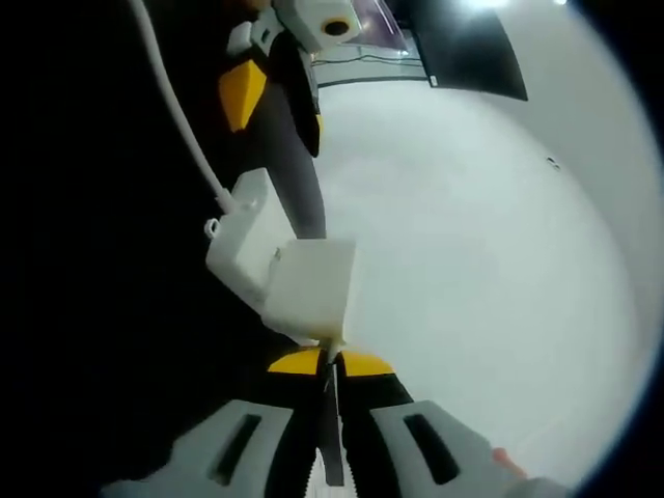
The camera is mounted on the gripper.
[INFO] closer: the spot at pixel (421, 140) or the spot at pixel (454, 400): the spot at pixel (454, 400)
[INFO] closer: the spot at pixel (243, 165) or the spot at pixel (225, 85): the spot at pixel (225, 85)
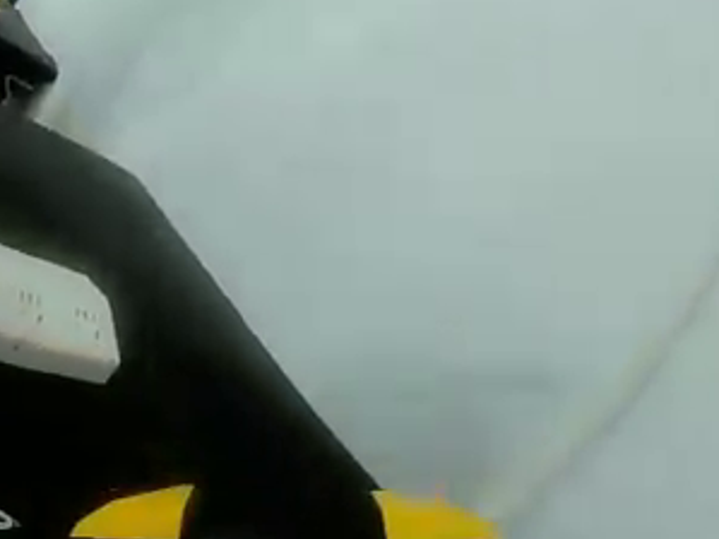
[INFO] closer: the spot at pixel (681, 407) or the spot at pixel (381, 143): the spot at pixel (681, 407)
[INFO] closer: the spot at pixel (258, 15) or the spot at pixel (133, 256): the spot at pixel (133, 256)
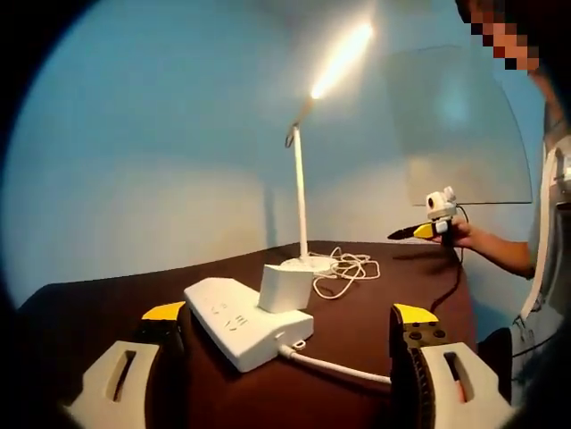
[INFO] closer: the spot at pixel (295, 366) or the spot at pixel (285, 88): the spot at pixel (295, 366)
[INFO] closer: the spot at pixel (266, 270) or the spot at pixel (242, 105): the spot at pixel (266, 270)
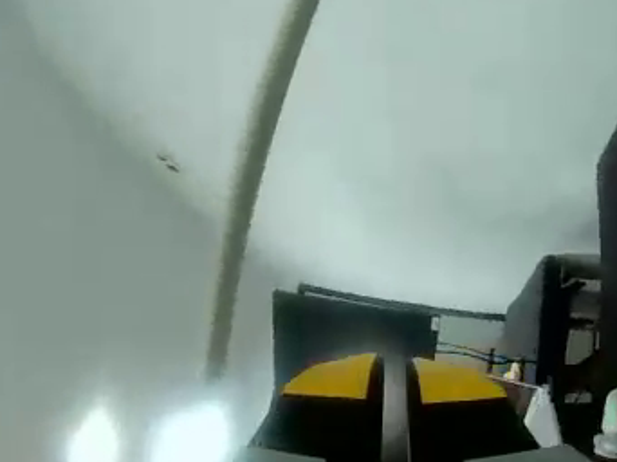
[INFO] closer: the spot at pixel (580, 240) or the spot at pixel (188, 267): the spot at pixel (580, 240)
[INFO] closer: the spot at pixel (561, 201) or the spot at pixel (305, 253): the spot at pixel (561, 201)
